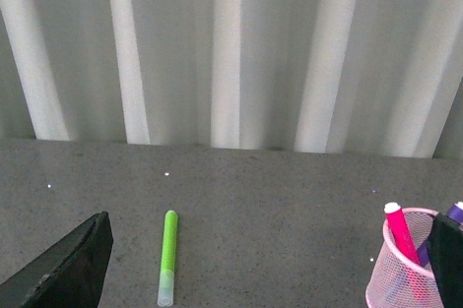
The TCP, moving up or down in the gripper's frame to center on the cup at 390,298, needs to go 24.7 centimeters down.
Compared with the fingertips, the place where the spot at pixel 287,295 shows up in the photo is lower.
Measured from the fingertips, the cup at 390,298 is 33.8 centimeters away.
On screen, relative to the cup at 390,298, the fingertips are higher.
